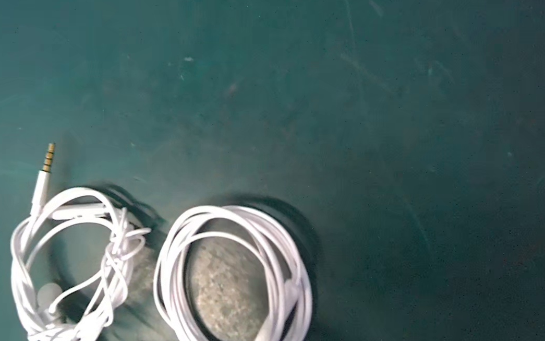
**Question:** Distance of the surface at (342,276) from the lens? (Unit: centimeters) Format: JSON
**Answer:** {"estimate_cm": 13.6}

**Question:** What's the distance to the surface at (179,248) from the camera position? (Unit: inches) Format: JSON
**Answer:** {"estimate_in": 5.7}

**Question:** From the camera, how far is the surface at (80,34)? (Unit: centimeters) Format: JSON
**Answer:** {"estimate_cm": 18.1}

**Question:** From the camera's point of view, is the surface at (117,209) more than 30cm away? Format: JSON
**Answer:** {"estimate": false}

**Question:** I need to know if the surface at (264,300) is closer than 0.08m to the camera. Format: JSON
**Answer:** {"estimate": false}

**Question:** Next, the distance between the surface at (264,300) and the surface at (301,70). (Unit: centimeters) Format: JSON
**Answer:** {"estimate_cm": 8.8}

